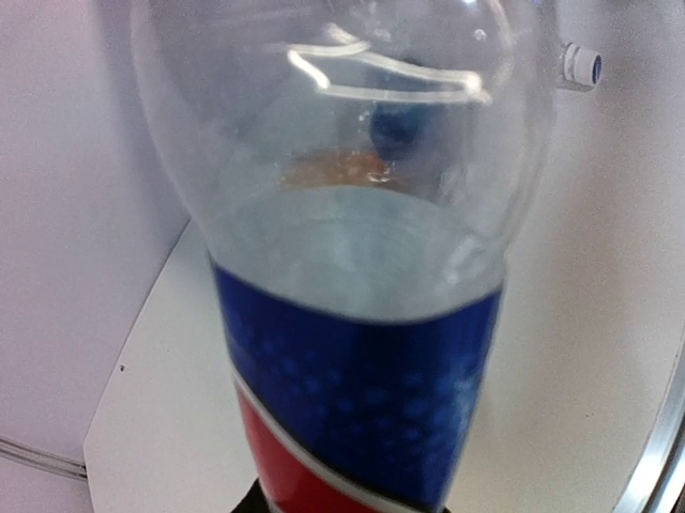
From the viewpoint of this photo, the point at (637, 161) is 176mm away.
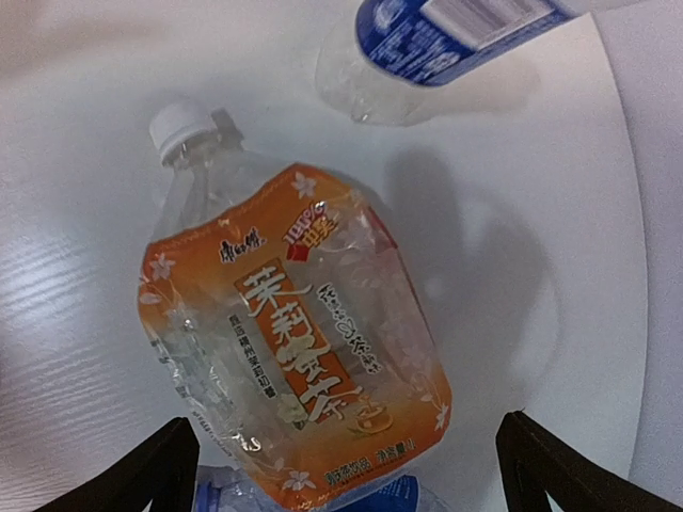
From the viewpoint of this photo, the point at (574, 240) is 284mm away.
